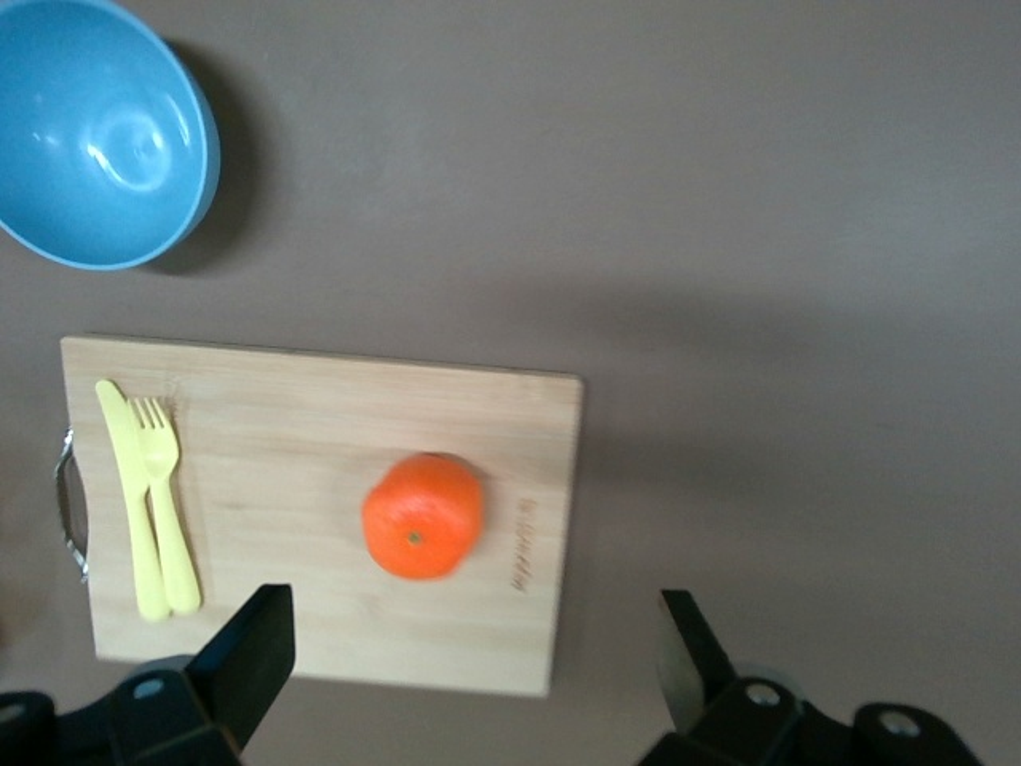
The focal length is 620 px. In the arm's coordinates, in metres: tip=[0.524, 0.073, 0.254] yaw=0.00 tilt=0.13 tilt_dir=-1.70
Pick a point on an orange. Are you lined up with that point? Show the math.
Orange: at (423, 511)
Going straight down, the gripper lands at: (505, 406)
Error right in the picture ≈ -0.046 m
Error up in the picture ≈ -0.048 m
Picture right, in the arm's axes = (cos(yaw), sin(yaw)) = (cos(0.00), sin(0.00)) = (1.000, 0.000)
Picture up, in the arm's axes = (-sin(yaw), cos(yaw)) = (0.000, 1.000)
Move = error right · picture right + error up · picture up = -0.046 · (1.000, 0.000) + (-0.048) · (0.000, 1.000) = (-0.046, -0.048) m
New position = tip + move = (0.524, 0.073) + (-0.046, -0.048) = (0.478, 0.025) m
Length of the move = √((-0.046)² + (-0.048)²) = 0.066 m
Lined up (within 0.02 m)? 0.066 ≥ 0.02, so no
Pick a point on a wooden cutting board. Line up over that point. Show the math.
Wooden cutting board: at (289, 434)
Going straight down, the gripper lands at: (505, 406)
Error right in the picture ≈ -0.141 m
Error up in the picture ≈ -0.017 m
Picture right, in the arm's axes = (cos(yaw), sin(yaw)) = (cos(0.00), sin(0.00)) = (1.000, 0.000)
Picture up, in the arm's axes = (-sin(yaw), cos(yaw)) = (0.000, 1.000)
Move = error right · picture right + error up · picture up = -0.141 · (1.000, 0.000) + (-0.017) · (0.000, 1.000) = (-0.141, -0.017) m
New position = tip + move = (0.524, 0.073) + (-0.141, -0.017) = (0.383, 0.056) m
Length of the move = √((-0.141)² + (-0.017)²) = 0.142 m
Lined up already (within 0.02 m)? 0.142 ≥ 0.02, so no
